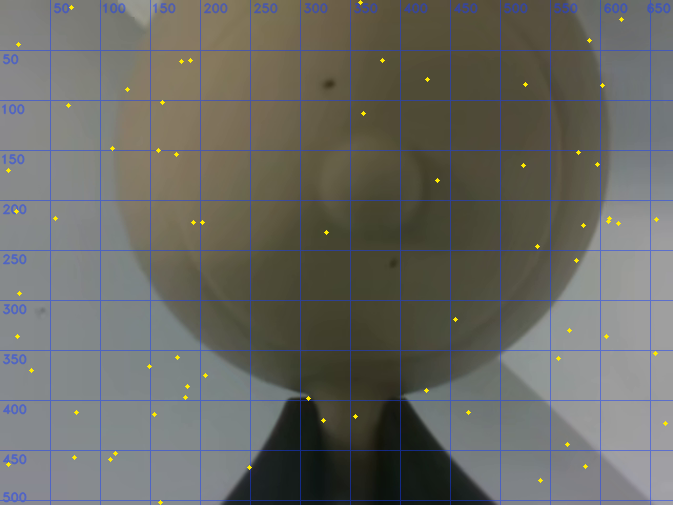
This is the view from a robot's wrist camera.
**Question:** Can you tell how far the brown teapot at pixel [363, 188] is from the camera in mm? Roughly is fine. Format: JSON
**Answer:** {"answer_mm": 96}

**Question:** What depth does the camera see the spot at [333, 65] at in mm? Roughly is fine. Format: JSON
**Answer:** {"answer_mm": 92}

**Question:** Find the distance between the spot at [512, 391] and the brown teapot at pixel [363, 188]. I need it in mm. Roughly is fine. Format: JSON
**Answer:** {"answer_mm": 223}

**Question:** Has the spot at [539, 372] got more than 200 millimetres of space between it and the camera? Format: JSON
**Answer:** {"answer": true}

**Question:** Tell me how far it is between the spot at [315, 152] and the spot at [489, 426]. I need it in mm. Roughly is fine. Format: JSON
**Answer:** {"answer_mm": 227}

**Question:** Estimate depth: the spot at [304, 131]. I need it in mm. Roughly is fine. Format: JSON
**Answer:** {"answer_mm": 94}

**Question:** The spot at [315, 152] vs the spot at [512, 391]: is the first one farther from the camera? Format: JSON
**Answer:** {"answer": false}

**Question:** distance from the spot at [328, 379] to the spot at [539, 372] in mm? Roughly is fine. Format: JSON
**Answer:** {"answer_mm": 206}

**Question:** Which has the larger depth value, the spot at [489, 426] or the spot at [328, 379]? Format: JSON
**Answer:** {"answer": "spot at [489, 426]"}

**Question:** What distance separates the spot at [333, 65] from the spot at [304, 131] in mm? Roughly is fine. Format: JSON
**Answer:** {"answer_mm": 10}

